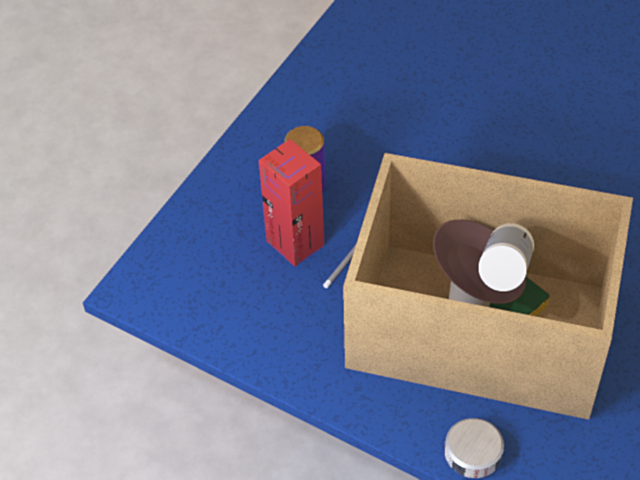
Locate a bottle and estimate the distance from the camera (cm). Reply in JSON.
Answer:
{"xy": [506, 257], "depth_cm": 185.8}

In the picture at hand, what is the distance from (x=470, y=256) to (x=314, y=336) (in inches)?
10.99

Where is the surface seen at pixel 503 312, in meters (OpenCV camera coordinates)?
(0.257, 0.102, 1.807)

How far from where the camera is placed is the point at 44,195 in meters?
3.04

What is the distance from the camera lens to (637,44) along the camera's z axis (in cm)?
243.4

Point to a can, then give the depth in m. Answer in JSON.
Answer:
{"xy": [474, 448], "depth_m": 1.885}

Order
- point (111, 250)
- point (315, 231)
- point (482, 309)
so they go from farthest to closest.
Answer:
point (111, 250), point (315, 231), point (482, 309)

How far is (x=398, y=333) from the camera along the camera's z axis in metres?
1.90

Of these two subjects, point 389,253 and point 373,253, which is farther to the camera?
point 389,253

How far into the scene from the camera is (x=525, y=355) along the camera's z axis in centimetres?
185.9

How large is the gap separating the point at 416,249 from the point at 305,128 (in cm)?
27.5

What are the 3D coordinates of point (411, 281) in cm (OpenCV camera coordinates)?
(15.0, 6.8, 211.0)

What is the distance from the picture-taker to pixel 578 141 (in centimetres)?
229.0

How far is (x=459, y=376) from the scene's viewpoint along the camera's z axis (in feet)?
6.39

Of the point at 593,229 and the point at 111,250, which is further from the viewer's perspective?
the point at 111,250

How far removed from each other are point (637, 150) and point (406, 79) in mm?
440

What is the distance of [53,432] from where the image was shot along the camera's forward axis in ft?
8.71

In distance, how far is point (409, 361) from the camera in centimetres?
195.2

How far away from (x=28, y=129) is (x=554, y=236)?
63.14 inches
